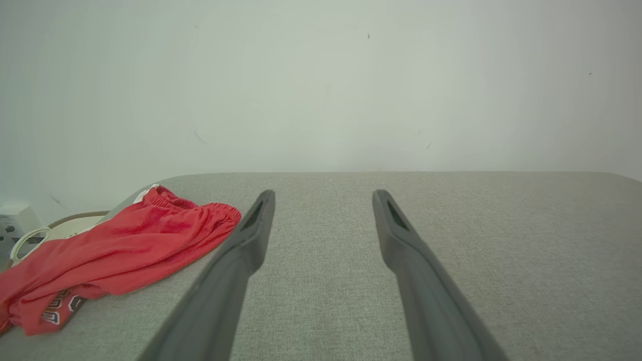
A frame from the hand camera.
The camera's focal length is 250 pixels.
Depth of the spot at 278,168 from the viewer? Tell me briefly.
The camera is 0.612 meters from the spot at 278,168.
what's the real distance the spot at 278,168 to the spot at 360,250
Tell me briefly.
Around 0.387 meters, point to point.
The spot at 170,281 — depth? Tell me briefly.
0.237 meters, roughly.
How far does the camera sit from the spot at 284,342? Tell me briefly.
Around 0.193 meters.
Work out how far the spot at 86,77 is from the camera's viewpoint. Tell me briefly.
Estimated at 0.503 meters.
